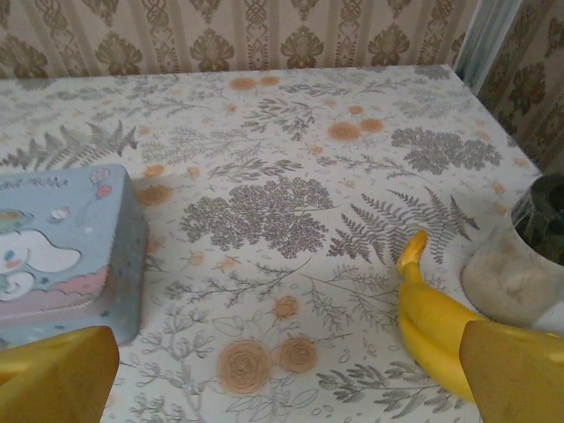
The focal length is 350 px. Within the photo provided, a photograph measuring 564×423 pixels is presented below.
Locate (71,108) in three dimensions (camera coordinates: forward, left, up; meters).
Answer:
(0.469, 0.293, 0.141)

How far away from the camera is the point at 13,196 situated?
0.847 feet

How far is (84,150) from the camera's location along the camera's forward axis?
0.411m

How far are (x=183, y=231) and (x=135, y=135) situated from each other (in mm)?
177

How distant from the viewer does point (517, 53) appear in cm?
49.5

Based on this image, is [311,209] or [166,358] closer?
[166,358]

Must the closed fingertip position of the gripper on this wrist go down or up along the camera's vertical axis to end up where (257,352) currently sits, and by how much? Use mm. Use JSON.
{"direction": "down", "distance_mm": 71}

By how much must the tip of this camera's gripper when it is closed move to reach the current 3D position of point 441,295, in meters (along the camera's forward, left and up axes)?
(0.139, -0.106, -0.022)

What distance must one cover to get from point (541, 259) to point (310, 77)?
415 mm

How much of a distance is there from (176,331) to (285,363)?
0.289 ft

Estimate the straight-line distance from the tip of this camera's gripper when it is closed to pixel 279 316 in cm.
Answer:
19.1

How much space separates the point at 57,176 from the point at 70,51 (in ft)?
1.145

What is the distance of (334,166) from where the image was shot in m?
0.397

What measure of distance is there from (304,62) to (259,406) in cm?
50.2

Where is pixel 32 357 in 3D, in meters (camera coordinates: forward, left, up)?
(0.074, 0.055, -0.032)

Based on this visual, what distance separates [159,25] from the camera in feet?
1.631

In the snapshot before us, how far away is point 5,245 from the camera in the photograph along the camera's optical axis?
230 millimetres

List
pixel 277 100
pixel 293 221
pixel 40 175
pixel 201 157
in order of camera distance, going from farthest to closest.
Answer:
pixel 277 100, pixel 201 157, pixel 293 221, pixel 40 175

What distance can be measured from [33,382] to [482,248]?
0.292 metres

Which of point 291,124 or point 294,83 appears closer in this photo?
point 291,124

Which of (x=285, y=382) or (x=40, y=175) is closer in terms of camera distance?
(x=285, y=382)

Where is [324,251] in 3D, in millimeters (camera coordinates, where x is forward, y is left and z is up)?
(320, -37, -37)

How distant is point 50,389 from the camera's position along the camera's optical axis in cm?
6.9

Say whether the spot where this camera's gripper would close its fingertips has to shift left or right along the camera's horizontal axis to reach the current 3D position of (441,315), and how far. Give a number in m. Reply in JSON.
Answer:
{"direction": "right", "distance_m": 0.101}

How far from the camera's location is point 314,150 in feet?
1.368

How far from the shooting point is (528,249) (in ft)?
0.725

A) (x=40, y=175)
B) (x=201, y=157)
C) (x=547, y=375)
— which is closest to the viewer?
(x=547, y=375)
